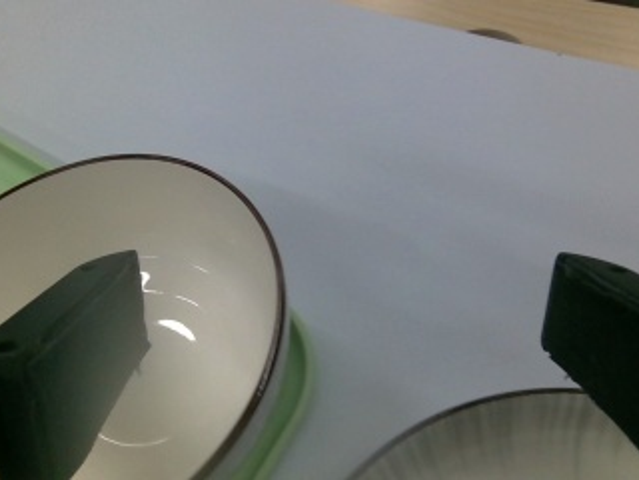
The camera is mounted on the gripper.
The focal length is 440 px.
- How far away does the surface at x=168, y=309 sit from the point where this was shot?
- Roughly 176 millimetres
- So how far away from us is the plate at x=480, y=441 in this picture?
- Roughly 127 millimetres
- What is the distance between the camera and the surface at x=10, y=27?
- Roughly 338 millimetres
